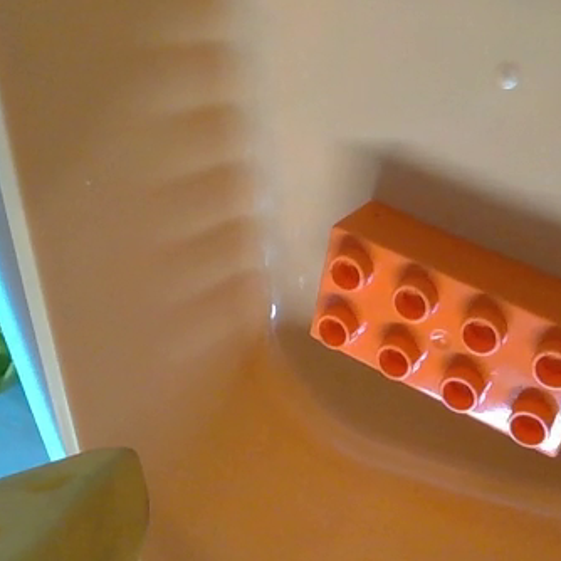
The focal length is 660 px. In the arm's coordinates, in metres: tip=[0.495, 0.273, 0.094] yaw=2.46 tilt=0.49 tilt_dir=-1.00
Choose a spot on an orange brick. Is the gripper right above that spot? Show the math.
Orange brick: at (459, 321)
Where the gripper would land: (491, 335)
Offset right in the picture ≈ -0.008 m
Offset up in the picture ≈ 0.001 m
Picture right, in the arm's axes = (cos(yaw), sin(yaw)) = (cos(2.46), sin(2.46)) = (-0.777, 0.630)
Picture up, in the arm's axes = (-sin(yaw), cos(yaw)) = (-0.630, -0.777)
Move = offset right × picture right + offset up × picture up = -0.008 × (-0.777, 0.630) + 0.001 × (-0.630, -0.777) = (0.006, -0.006) m
Target = tip + move = (0.495, 0.273) + (0.006, -0.006) = (0.501, 0.267) m
Distance to move = √(0.006² + (-0.006)²) = 0.008 m
Lined up (within 0.02 m)? 0.008 < 0.02, so yes
